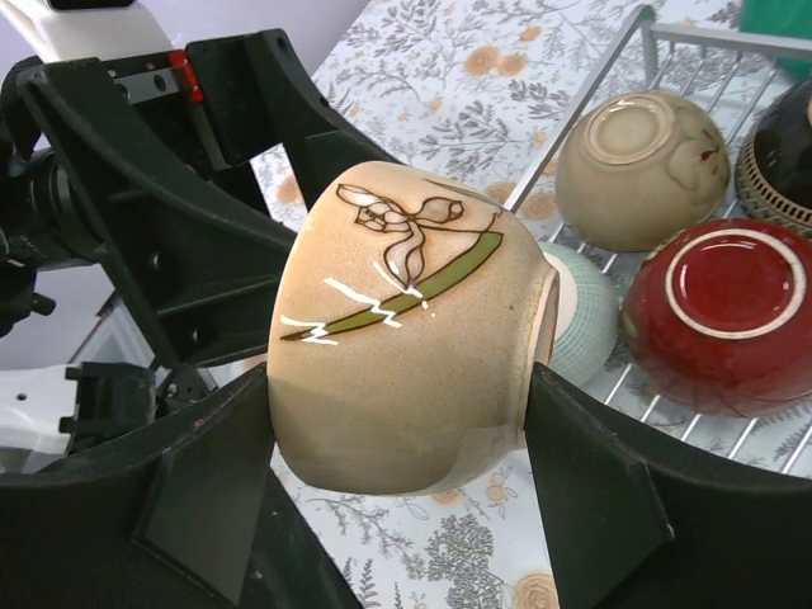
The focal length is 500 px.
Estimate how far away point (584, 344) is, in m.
0.303
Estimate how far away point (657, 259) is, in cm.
27.5
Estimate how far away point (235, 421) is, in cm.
10.8
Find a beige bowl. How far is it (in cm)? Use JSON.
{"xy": [415, 310], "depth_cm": 12.5}
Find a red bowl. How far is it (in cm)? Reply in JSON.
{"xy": [717, 305], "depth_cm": 24.5}
